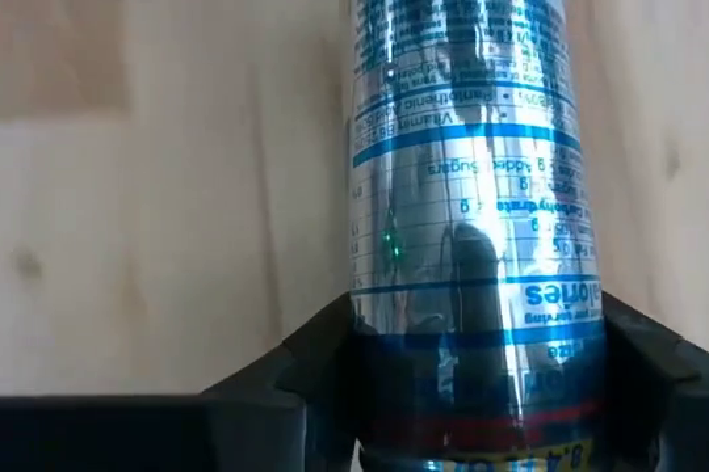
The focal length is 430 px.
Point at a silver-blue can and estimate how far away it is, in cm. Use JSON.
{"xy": [478, 289], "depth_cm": 6.9}
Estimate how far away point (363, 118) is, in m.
0.08
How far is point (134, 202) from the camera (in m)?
0.14
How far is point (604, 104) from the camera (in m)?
0.15
